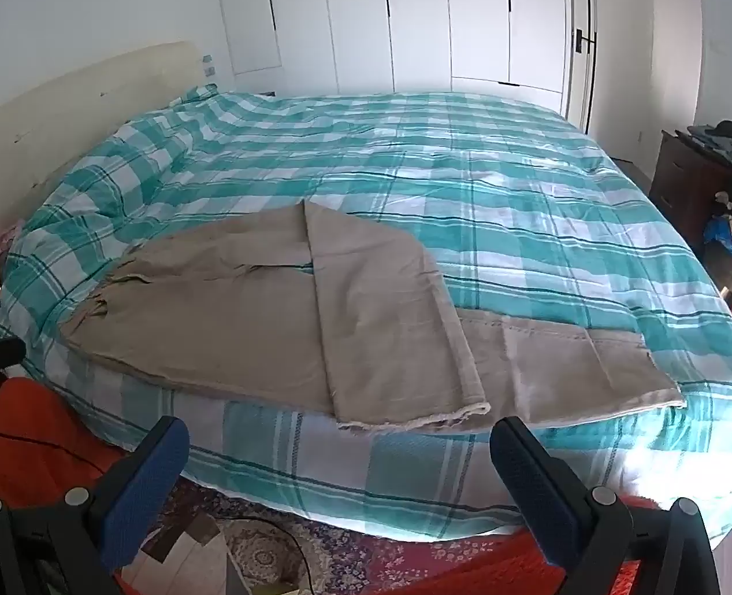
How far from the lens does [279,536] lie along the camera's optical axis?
25.30 inches

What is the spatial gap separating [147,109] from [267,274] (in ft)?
4.21

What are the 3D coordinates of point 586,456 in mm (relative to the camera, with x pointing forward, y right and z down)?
(297, 235, 160)

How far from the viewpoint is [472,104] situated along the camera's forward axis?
53.93 inches

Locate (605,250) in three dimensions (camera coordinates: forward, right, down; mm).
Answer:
(565, 455, -93)

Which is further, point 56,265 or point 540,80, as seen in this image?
point 540,80

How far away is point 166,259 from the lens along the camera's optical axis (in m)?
0.59

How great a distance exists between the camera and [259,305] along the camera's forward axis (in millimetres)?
502

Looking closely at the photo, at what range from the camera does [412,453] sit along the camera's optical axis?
33.0 centimetres

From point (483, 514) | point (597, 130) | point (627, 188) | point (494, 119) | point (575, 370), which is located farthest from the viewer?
point (597, 130)

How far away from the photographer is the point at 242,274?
22.03 inches

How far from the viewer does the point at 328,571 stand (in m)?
0.59

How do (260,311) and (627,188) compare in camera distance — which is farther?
(627,188)

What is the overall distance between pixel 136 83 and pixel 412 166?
4.186 ft

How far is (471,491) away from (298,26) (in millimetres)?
2606

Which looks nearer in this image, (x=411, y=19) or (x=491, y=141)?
(x=491, y=141)

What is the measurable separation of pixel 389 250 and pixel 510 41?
213.0 centimetres

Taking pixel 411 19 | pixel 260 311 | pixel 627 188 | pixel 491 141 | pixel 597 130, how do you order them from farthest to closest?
pixel 597 130, pixel 411 19, pixel 491 141, pixel 627 188, pixel 260 311

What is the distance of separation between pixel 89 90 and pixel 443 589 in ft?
5.42

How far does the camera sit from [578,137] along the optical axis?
1.03m

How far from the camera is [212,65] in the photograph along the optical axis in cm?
182.4

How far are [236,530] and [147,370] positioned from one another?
1.658 feet

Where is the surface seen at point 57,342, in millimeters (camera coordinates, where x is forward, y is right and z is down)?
(463, -550, 72)
